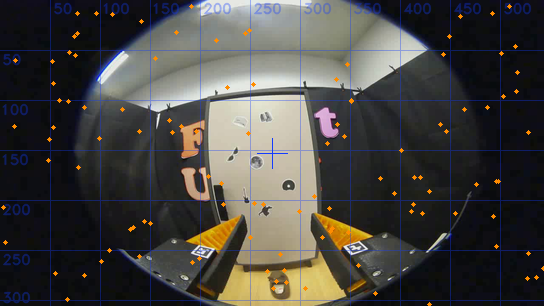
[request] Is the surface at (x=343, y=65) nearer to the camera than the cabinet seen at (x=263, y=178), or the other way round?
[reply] The cabinet seen at (x=263, y=178).
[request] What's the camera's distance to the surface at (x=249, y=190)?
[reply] Approx. 412 millimeters.
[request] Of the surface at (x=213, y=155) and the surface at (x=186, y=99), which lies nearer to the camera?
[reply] The surface at (x=213, y=155).
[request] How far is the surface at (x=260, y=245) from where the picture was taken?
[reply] Approx. 403 millimeters.
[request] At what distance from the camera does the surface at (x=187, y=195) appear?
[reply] Approx. 895 millimeters.
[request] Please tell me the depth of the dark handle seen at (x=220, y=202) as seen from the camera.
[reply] Approx. 384 millimeters.
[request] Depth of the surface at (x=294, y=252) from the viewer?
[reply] Approx. 409 millimeters.
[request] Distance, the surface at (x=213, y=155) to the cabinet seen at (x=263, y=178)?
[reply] Approx. 180 millimeters.
